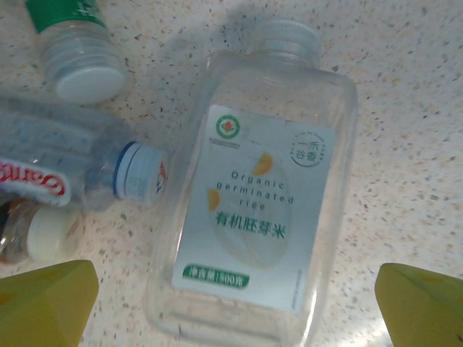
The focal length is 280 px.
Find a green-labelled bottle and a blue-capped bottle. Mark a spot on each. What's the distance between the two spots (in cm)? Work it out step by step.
Green-labelled bottle: pixel (72, 37), depth ≈ 14.2 cm
Blue-capped bottle: pixel (94, 170), depth ≈ 13.8 cm
Gap across the image ≈ 6.9 cm
Depth gap = 14.2 - 13.8 = 0.4 cm
Distance = √(gap across the image² + depth gap²) = √(6.9² + 0.4²) = 6.9 cm
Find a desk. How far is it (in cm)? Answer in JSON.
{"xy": [405, 108], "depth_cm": 18.3}
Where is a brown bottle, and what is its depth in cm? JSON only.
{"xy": [32, 235], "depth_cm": 14.9}
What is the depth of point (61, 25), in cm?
14.2
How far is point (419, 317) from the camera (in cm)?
7.2
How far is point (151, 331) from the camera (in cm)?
17.8
